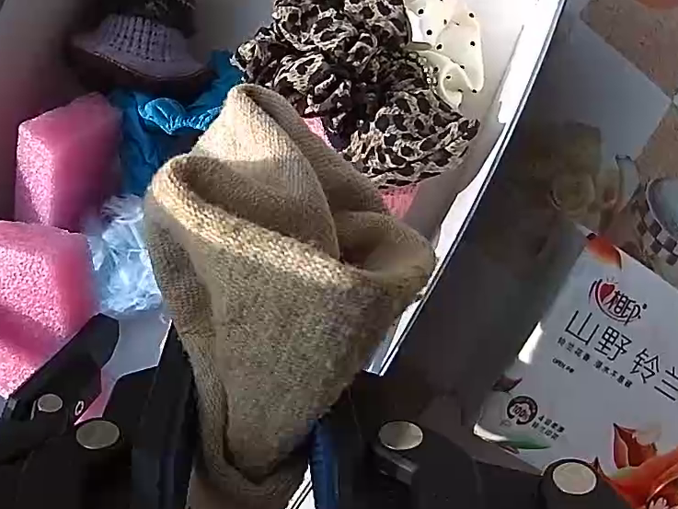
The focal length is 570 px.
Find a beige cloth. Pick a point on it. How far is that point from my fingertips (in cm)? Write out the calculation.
Where the fingertips would meet: at (260, 336), depth ≈ 12.9 cm
Beige cloth: at (282, 267), depth ≈ 8.4 cm
Ahead = object depth - fingertip depth = 8.4 - 12.9 = -4.5 cm
Right of the fingertips ≈ 0.3 cm
Down from the fingertips ≈ -2.4 cm
Straight-line distance = sqrt(ahead^2 + right^2 + down^2) = sqrt((-4.5)^2 + 0.3^2 + (-2.4)^2) = 5.1 cm
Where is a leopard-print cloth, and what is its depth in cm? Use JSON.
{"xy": [333, 51], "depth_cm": 21.0}
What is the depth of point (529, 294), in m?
0.212
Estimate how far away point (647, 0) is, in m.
0.231
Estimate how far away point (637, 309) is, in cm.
17.7
